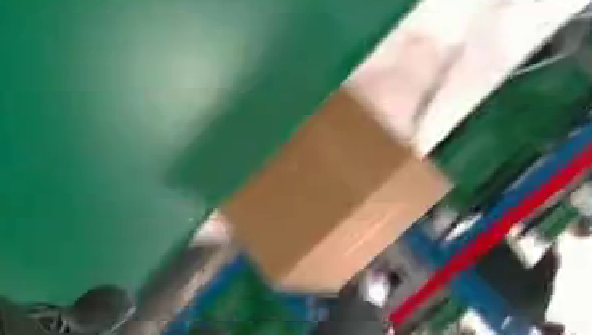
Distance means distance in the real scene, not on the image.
How far is the point at (238,322) from the point at (217,290)? -> 0.15 m
I'm checking: the point at (271,225) further than 0.5 m from the camera? Reply YES or NO. -> YES
What's the straight distance from the point at (326,210) over to the point at (271,225)? -> 0.06 m
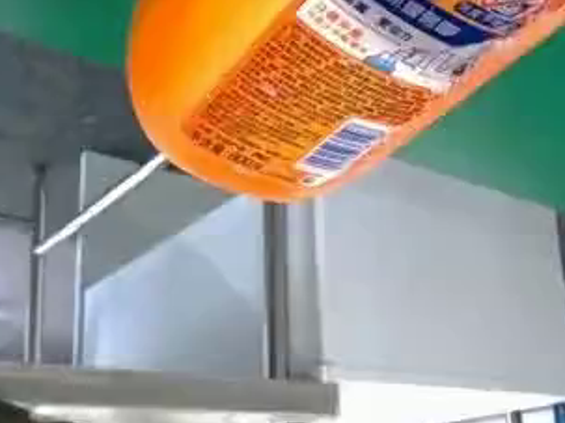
How far is the orange bottle at (372,15) from the point at (304,77)? -> 0.03 m
I'm checking: the orange bottle at (372,15) further than 0.42 m from the camera? Reply YES or NO. -> NO
What's the straight distance from the point at (204,66) over to the point at (293,133)? -> 0.03 m
